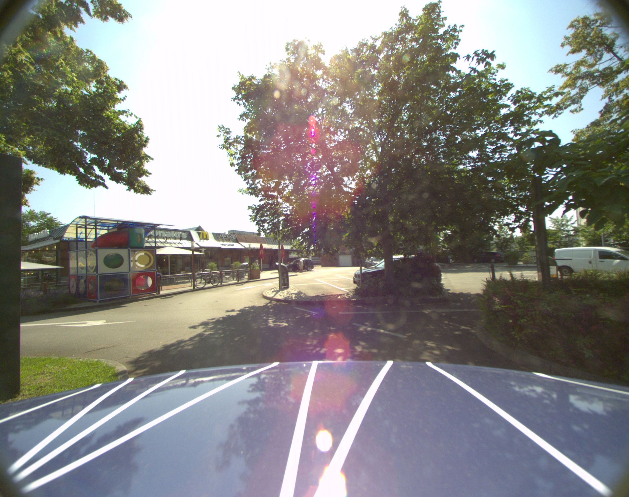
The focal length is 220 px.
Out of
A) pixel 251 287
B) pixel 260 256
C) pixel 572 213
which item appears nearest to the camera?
pixel 572 213

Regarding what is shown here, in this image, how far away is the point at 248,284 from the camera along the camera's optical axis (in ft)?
54.2

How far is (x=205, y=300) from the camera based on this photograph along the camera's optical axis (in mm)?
10754

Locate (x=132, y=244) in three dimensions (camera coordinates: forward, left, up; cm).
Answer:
(1141, 947, 35)

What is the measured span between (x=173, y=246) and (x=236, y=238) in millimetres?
8689

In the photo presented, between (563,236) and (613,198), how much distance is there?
38.9 meters

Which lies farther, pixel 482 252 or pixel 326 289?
pixel 482 252

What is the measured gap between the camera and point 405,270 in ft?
31.8

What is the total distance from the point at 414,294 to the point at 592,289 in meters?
4.48

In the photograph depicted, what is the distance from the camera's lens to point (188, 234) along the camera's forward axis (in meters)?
24.6

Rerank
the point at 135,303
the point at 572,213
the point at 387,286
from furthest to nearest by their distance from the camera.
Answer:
the point at 135,303 > the point at 387,286 > the point at 572,213

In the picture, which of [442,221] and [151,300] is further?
[151,300]

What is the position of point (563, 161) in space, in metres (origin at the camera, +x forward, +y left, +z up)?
(3.20, -3.59, 1.30)

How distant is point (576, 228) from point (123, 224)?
45.5 meters

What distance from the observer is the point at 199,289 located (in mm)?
13790

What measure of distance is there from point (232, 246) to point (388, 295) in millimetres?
23563

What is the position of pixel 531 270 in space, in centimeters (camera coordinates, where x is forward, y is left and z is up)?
(1987, -1944, -172)

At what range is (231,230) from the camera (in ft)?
110

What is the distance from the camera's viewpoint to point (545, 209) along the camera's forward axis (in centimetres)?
383

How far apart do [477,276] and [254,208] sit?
18134 millimetres

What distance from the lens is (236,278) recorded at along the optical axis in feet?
54.7

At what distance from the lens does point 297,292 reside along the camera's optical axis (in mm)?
11642

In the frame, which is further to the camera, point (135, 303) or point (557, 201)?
point (135, 303)
